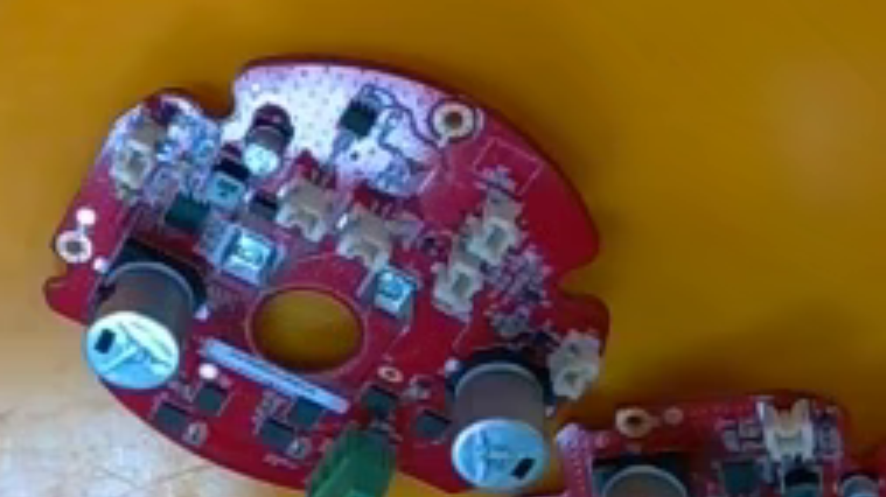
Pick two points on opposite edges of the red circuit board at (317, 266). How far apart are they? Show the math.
Physical size ≈ 8.9 cm
Edge pixels: (99, 158), (572, 394)
Size in pixels = √((572 - 99)² + (394 - 158)²) = 529 px
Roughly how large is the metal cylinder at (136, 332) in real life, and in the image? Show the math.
Physical size ≈ 2.0 cm
Edge pixels: (120, 386), (157, 265)
Size in pixels = √((157 - 120)² + (386 - 265)²) = 127 px
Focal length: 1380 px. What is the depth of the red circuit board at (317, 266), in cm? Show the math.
Distance from the camera = focal length × physical size / size in pixels = 1380 × 8.9 / 529 = 23.2 cm
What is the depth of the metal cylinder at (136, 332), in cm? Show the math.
Distance from the camera = focal length × physical size / size in pixels = 1380 × 2.0 / 127 = 21.7 cm
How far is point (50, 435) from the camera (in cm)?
25.7
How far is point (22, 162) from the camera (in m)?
0.236
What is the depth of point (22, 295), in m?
0.246
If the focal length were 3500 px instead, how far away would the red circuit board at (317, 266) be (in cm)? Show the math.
Distance from the camera = focal length × physical size / size in pixels = 3500 × 8.9 / 529 = 58.9 cm
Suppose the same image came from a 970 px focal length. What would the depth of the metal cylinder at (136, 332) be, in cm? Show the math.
Distance from the camera = focal length × physical size / size in pixels = 970 × 2.0 / 127 = 15.3 cm
